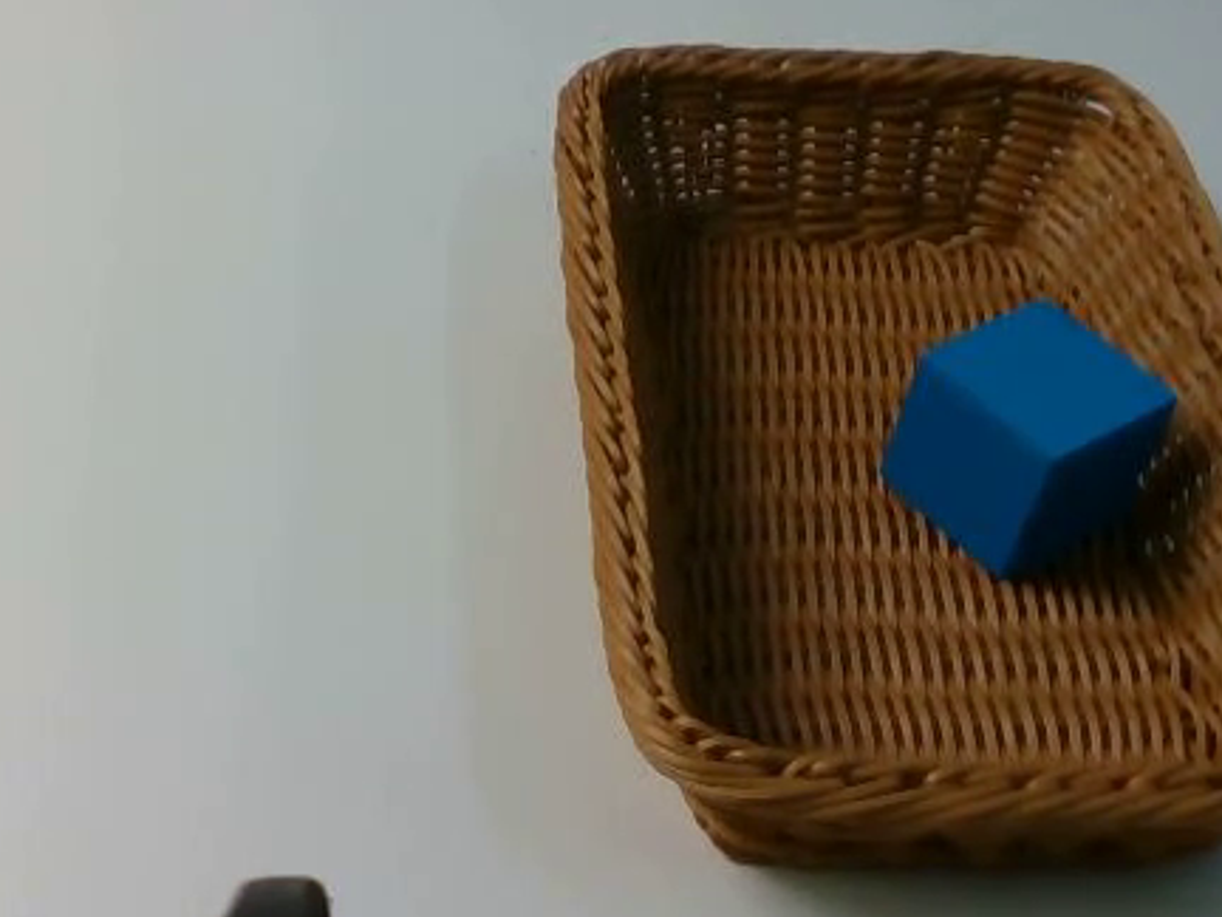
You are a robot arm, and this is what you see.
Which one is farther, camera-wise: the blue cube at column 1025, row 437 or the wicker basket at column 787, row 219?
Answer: The wicker basket.
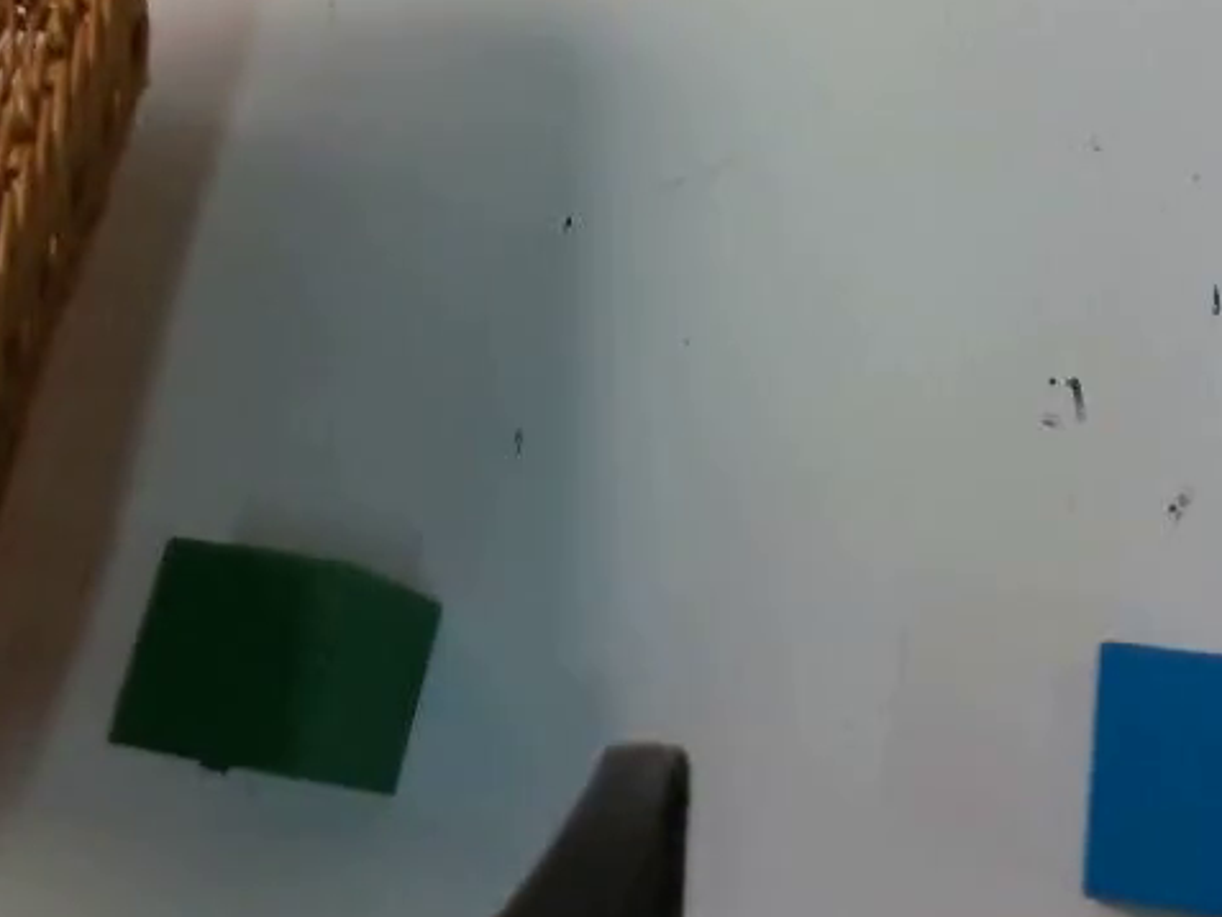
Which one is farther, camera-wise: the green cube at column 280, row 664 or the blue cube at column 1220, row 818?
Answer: The green cube.
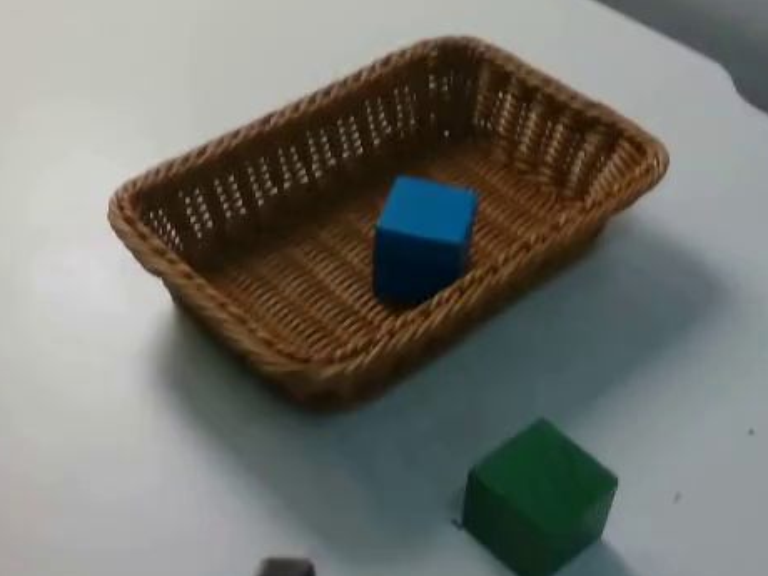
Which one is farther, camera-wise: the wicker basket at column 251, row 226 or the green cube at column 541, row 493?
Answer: The wicker basket.
